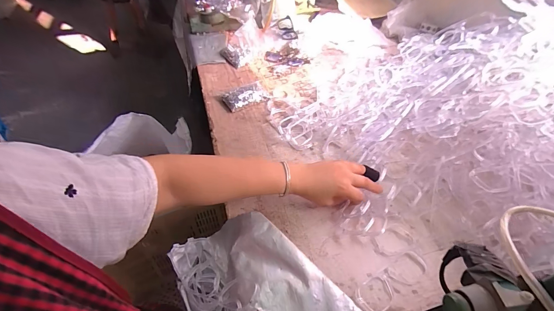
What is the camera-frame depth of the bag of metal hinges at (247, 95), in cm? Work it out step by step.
Edge pixels: (224, 105), (266, 91)
True size across the line of sight ≈ 12.0 cm
Size in the image = √((266 − 224)² + (105 − 91)²) = 44 px
Focal length ≈ 290 px
Distance = focal length × true size ÷ size in the image = 290 × 12.0 ÷ 44 = 79.1 cm
